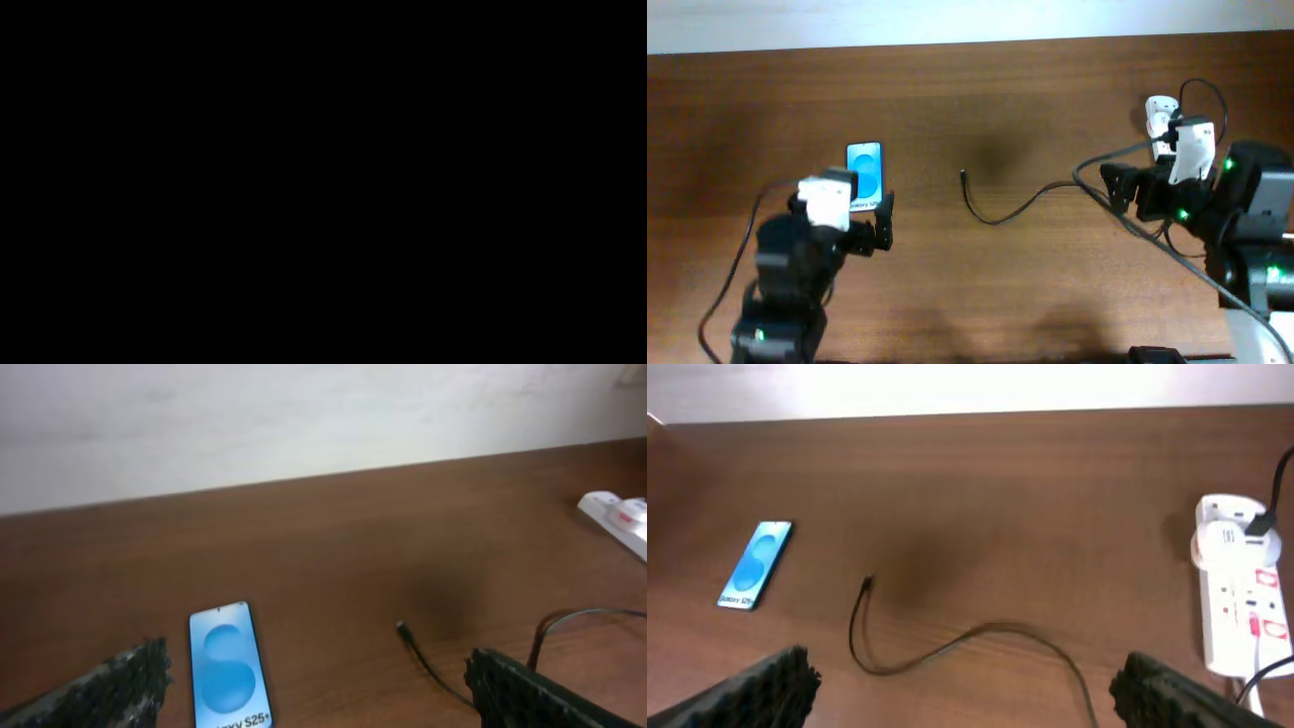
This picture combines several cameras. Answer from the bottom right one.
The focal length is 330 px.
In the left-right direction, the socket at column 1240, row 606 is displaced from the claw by 0.276 m right.
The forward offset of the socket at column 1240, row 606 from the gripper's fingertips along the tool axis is 0.205 m.
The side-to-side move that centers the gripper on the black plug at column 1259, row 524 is 0.286 m right.
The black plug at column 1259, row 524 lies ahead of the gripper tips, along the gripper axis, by 0.230 m.
